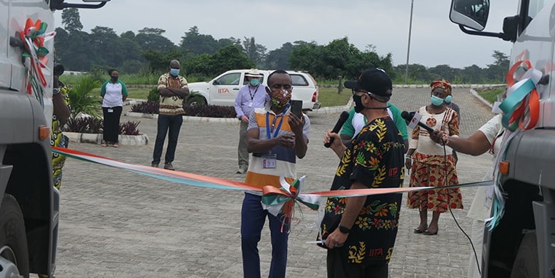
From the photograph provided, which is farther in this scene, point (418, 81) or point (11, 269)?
point (418, 81)

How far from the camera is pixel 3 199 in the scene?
146 inches

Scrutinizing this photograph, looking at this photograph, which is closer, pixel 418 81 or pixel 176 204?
pixel 176 204

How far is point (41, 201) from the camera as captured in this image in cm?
439

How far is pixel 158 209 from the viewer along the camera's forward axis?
1021 cm

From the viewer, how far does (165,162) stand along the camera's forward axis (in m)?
14.2

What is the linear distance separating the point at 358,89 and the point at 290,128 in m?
0.94

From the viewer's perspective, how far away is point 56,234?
4.92 metres

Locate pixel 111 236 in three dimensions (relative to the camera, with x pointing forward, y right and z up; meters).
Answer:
(8.35, -1.79, -1.06)

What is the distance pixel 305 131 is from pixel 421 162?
359 centimetres

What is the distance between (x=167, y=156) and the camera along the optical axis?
561 inches

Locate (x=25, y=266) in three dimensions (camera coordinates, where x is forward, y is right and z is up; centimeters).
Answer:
(410, -134, -67)

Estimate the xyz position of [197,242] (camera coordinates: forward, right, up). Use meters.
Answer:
(8.31, -0.86, -1.11)

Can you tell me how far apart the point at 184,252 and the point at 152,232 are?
998mm

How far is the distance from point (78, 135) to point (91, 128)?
51 cm

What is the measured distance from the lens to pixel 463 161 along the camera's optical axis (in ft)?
64.9

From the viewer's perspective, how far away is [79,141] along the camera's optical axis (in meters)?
18.3

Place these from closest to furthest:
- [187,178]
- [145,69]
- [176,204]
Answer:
[187,178]
[176,204]
[145,69]

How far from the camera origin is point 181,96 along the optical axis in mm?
14174

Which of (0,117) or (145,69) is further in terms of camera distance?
(145,69)

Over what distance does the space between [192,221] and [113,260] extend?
2227mm

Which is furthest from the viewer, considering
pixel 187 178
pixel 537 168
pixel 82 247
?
pixel 82 247

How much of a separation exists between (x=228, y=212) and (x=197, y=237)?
1.74 m
